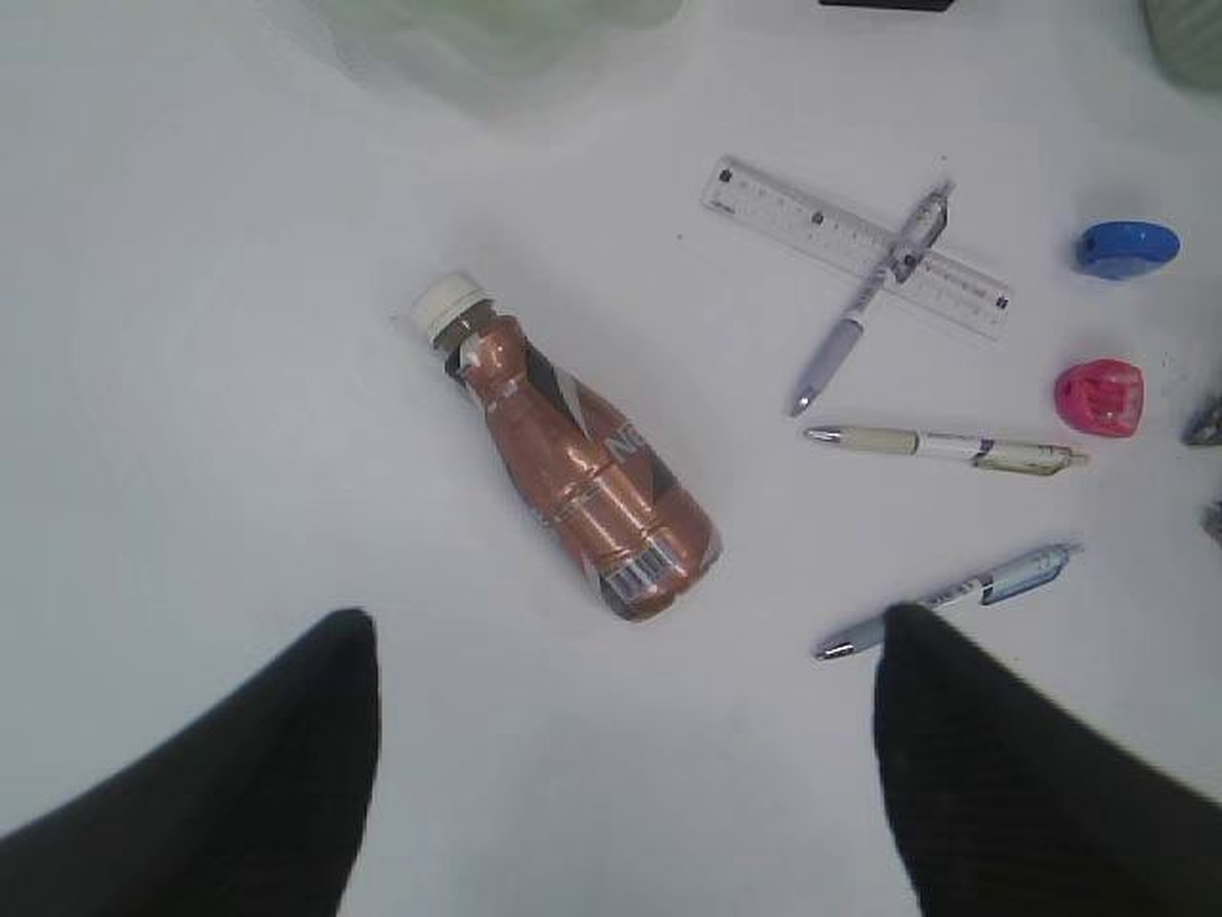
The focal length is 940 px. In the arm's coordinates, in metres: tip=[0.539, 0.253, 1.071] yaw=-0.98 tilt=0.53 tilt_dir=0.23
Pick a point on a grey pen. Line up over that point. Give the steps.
Grey pen: at (927, 220)
Going straight down, the gripper lands at: (482, 579)
Error right in the image ≈ 0.217 m
Error up in the image ≈ 0.177 m
Image right, in the arm's axes = (cos(yaw), sin(yaw)) = (cos(-0.98), sin(-0.98)) = (0.557, -0.830)
Image up, in the arm's axes = (-sin(yaw), cos(yaw)) = (0.830, 0.557)
Move = error right × image right + error up × image up = 0.217 × (0.557, -0.830) + 0.177 × (0.830, 0.557) = (0.268, -0.082) m
New position = tip + move = (0.539, 0.253) + (0.268, -0.082) = (0.807, 0.171) m
Length of the move = √(0.268² + (-0.082)²) = 0.280 m
Lined up before the move (within 0.02 m)? 0.280 ≥ 0.02, so no
